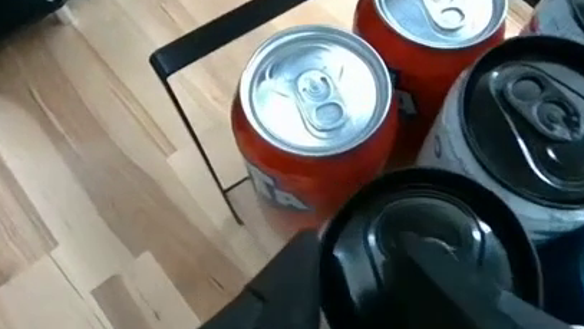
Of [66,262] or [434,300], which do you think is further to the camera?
[66,262]

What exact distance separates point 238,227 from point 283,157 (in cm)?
16.8

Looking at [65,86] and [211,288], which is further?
[65,86]

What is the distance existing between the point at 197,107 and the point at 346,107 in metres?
0.21

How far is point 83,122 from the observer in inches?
13.93

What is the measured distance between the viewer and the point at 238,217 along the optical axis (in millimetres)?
320

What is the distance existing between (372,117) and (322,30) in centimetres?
4.0

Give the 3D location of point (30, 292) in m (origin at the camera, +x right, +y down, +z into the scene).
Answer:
(-0.167, 0.082, 0.309)

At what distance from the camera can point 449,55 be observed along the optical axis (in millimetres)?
174

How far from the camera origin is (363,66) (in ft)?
0.56

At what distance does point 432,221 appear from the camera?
0.373 ft

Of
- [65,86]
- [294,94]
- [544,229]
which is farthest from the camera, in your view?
[65,86]

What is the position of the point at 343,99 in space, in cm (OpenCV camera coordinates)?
(1.9, -2.3, 16.6)

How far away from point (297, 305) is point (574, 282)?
107mm

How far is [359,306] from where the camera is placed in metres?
0.11

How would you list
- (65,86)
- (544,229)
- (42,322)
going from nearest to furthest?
1. (544,229)
2. (42,322)
3. (65,86)

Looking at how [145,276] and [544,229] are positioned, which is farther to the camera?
[145,276]

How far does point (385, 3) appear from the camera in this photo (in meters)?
0.18

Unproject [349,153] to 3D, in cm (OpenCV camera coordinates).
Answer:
(2.0, -0.4, 16.0)

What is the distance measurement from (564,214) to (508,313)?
0.225 ft

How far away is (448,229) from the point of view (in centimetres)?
11.2

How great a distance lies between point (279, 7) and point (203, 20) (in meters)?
0.24

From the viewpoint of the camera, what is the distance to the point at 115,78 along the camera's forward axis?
1.206 ft
